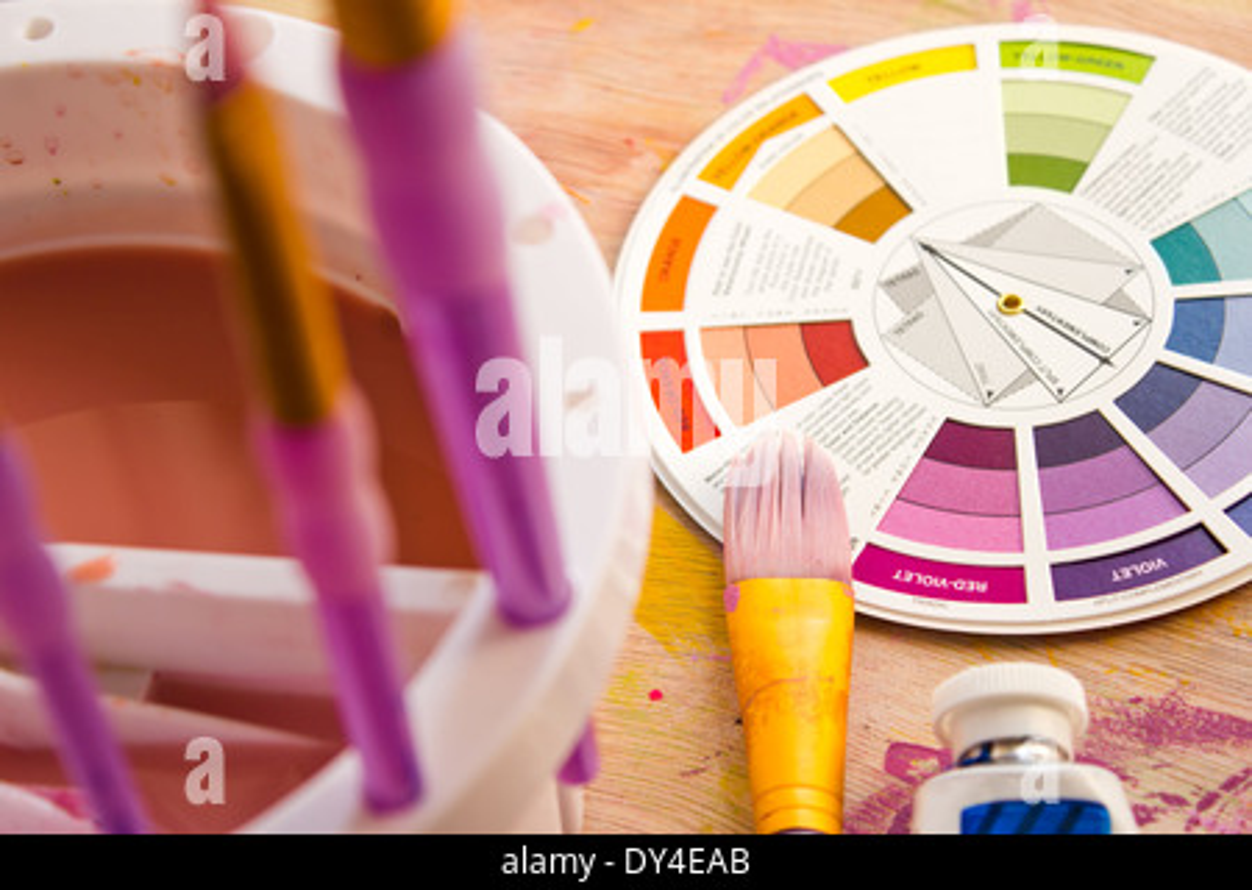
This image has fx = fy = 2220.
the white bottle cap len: 23 millimeters
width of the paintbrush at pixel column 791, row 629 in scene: 20 millimeters
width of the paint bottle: 36 millimeters
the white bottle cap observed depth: 332 millimeters
